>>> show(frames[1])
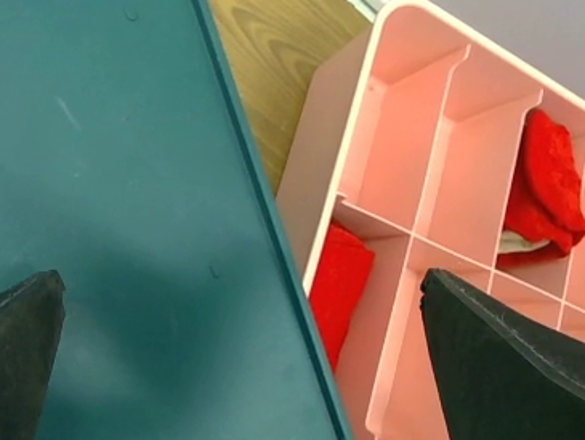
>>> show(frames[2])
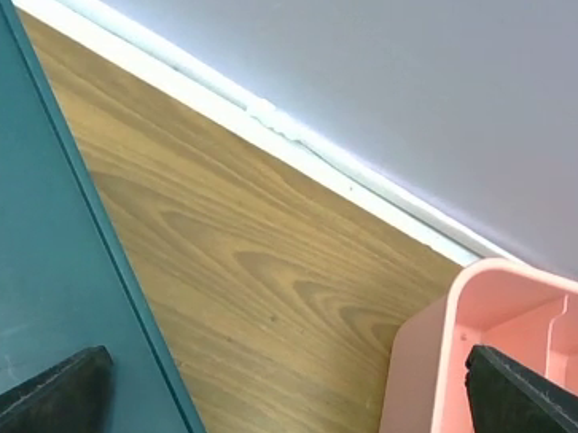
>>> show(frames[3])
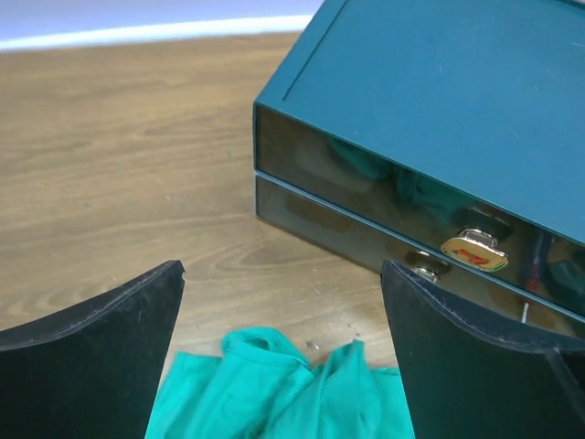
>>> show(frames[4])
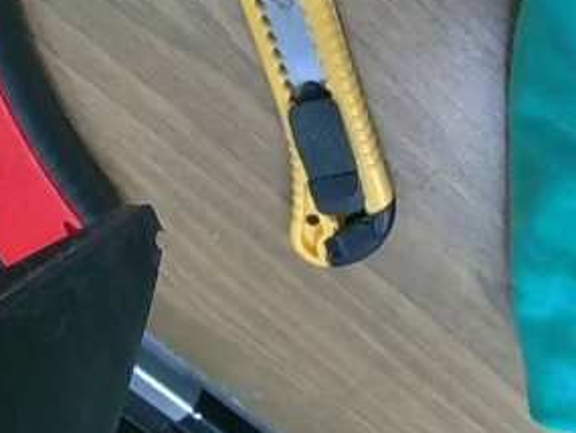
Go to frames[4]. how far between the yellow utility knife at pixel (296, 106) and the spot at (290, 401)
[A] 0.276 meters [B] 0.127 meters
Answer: B
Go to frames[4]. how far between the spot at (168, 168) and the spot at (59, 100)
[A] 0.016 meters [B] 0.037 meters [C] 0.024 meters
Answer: B
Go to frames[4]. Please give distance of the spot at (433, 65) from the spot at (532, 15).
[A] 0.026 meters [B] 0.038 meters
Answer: B
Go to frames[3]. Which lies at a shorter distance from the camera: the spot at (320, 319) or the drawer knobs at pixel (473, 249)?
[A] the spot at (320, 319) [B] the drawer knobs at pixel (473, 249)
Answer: B
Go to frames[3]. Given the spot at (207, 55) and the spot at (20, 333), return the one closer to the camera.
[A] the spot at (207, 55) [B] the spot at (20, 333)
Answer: B
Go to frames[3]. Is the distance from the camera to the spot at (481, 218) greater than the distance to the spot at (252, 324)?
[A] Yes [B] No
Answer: B
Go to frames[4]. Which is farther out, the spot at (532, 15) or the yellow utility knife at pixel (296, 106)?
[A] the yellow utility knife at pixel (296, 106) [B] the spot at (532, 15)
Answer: A
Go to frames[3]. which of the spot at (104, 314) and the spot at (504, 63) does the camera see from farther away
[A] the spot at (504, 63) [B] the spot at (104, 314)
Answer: A
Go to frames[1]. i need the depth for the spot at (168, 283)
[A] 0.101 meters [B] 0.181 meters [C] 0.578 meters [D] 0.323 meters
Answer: B
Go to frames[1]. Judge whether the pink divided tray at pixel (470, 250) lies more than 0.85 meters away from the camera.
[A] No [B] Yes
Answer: A
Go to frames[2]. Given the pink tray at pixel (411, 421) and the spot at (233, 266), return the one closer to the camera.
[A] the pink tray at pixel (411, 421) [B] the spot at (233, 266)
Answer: A
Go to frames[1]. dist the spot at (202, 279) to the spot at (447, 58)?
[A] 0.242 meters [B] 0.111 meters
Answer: A
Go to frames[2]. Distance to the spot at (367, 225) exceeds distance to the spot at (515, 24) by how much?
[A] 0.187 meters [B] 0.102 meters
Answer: B
